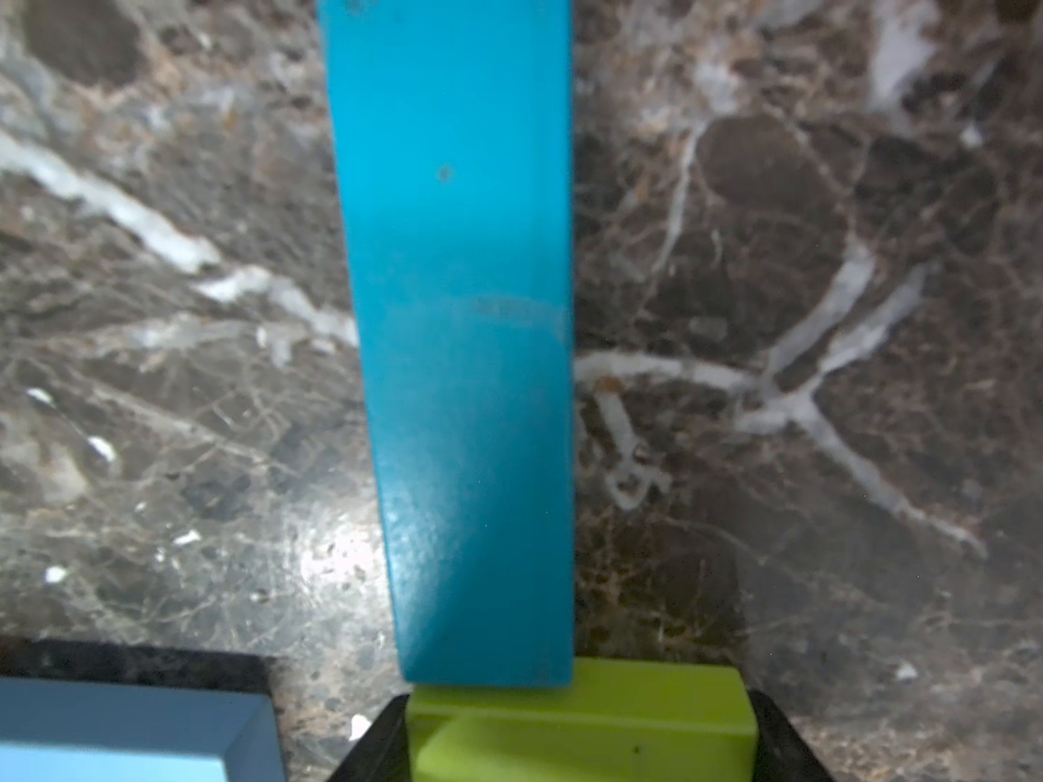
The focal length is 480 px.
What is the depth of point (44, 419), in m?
0.084
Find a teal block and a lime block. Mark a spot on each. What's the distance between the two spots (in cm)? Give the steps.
Teal block: at (465, 334), depth ~ 6.4 cm
Lime block: at (582, 773), depth ~ 8.1 cm
Difference across the image ~ 6.7 cm
Depth difference = 8.1 - 6.4 = 1.7 cm
Distance = sqrt(difference across the image**2 + depth difference**2) = sqrt(6.7**2 + 1.7**2) = 6.9 cm
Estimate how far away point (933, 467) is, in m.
0.084
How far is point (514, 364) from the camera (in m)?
0.065
